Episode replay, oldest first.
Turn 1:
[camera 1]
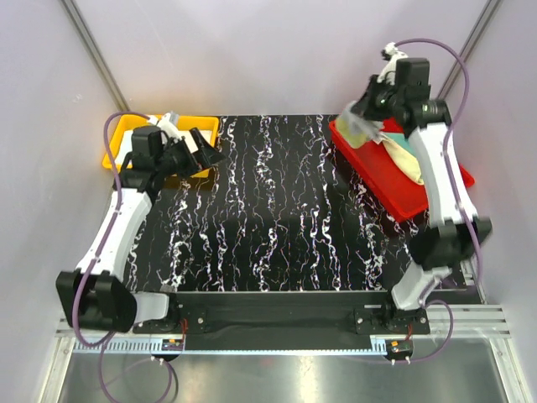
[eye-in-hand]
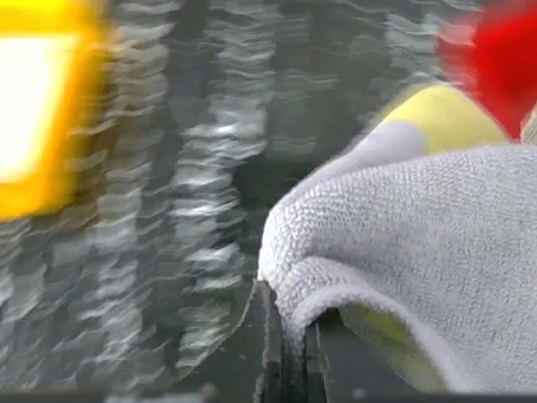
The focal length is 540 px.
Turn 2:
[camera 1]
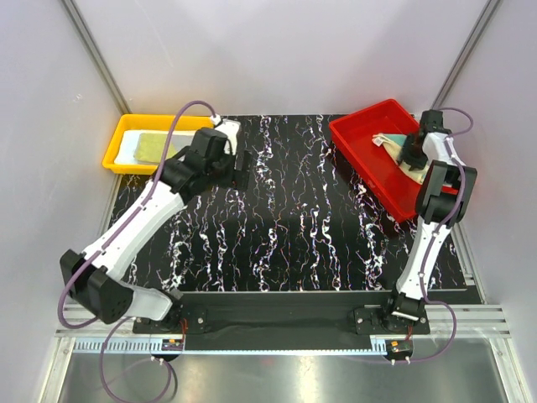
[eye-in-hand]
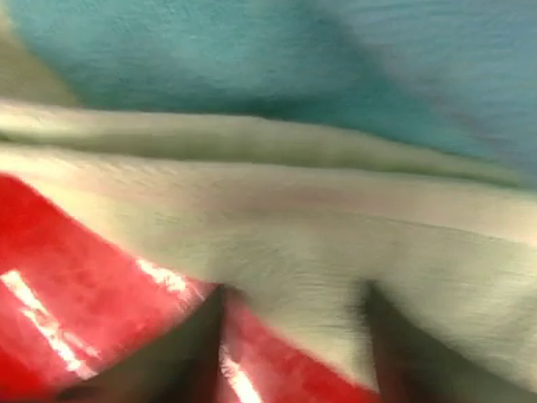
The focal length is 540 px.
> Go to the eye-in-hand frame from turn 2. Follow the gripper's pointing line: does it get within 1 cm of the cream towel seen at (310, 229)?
Nope
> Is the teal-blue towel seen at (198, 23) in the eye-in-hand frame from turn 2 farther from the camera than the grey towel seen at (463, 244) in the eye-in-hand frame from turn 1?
Nope
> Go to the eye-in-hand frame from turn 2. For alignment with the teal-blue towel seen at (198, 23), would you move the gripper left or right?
Left
